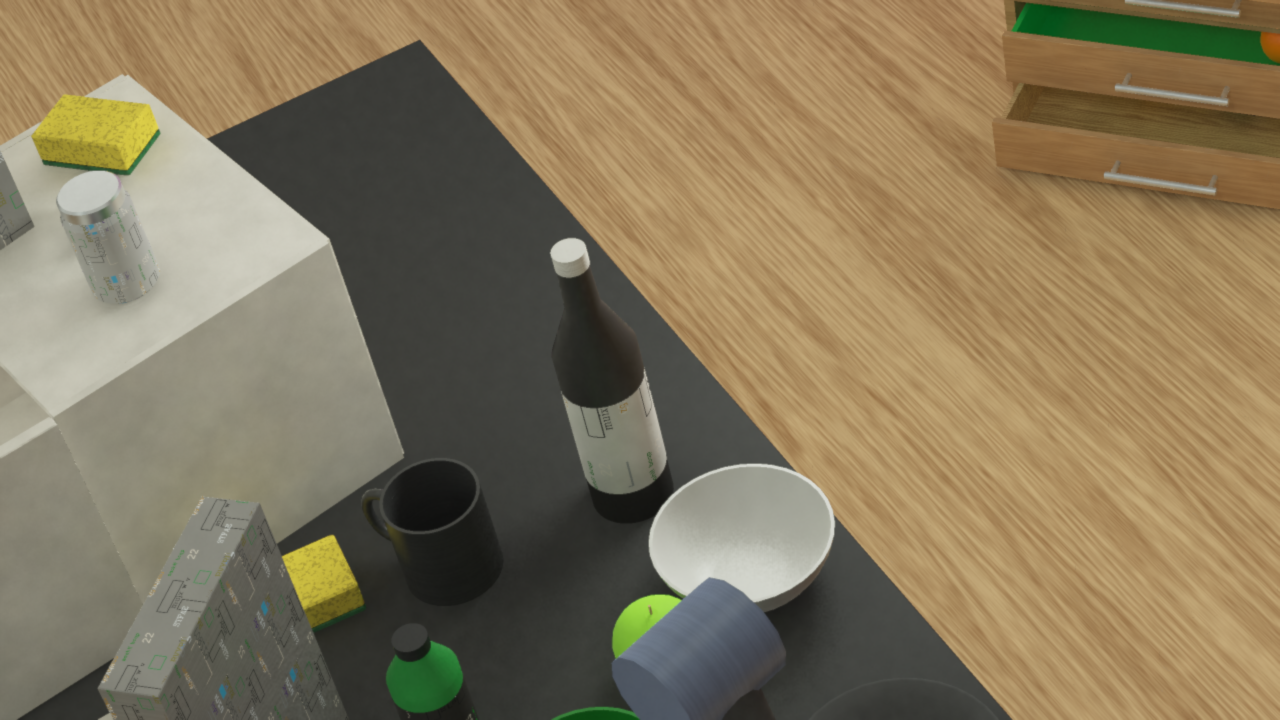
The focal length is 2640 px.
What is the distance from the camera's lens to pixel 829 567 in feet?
7.58

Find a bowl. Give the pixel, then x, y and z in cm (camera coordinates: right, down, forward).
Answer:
(744,533), at (9.3, 15.4, 234.9)

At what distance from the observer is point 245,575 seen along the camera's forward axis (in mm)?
2076

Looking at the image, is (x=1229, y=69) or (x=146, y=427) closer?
(x=146, y=427)

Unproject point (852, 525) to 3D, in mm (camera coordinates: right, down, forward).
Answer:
(278, 217, 3458)

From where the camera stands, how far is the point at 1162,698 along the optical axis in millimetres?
3169

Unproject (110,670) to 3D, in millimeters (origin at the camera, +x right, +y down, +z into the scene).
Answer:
(-399, 234, 1988)

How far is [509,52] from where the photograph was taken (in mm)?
4338

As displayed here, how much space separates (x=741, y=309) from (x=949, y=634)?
0.69m

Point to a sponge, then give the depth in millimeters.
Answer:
[96, 134], 2433 millimeters

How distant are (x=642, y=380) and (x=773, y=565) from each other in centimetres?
20.0

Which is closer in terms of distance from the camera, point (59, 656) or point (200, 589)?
point (200, 589)

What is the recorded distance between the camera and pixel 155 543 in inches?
92.85

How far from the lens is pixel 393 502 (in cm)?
235.6

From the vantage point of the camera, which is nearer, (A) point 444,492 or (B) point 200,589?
(B) point 200,589

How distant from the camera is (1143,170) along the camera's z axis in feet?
12.38

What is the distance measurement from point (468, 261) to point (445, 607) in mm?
464

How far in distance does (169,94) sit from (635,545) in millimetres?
2284

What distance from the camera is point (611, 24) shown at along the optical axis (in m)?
4.34
